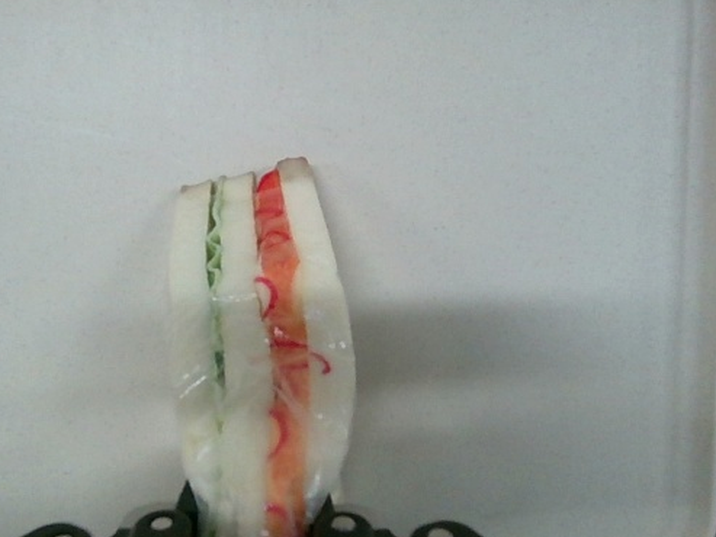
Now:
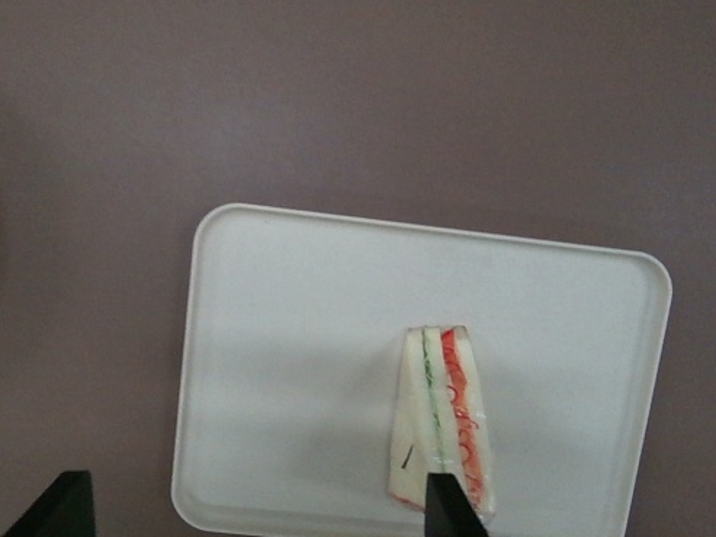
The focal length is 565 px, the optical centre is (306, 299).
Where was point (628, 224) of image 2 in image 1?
out of view
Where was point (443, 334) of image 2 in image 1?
[259, 183]
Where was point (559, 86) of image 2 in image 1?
out of view
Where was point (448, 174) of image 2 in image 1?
out of view
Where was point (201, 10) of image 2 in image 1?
out of view
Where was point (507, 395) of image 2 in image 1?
[426, 289]
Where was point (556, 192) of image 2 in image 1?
out of view
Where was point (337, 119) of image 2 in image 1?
out of view
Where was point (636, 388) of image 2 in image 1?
[693, 224]
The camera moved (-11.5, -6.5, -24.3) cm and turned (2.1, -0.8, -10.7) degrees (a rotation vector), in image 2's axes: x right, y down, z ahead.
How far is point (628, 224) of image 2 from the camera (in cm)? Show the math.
Same point in image 1: out of view, so can't triangulate
Estimated depth ≈ 44.3 cm
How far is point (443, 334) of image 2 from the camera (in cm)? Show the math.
Same point in image 1: (259, 183)
Lens distortion: small
With the camera's turn undone = (259, 183) rotated by (-2.1, 0.8, 10.7) degrees = (287, 198)
Parallax in x = 287 - 443 = -156 px
Pixels from centre = 287 - 306 = -19 px
Depth = (focal length × move right - pixels from centre × move ahead) / parallax = (565 × (-11.5) - (-19) × (-24.3)) / (-156) = (-6497.5 - 461.7) / (-156) = -6959.2 / (-156) = 44.6 cm
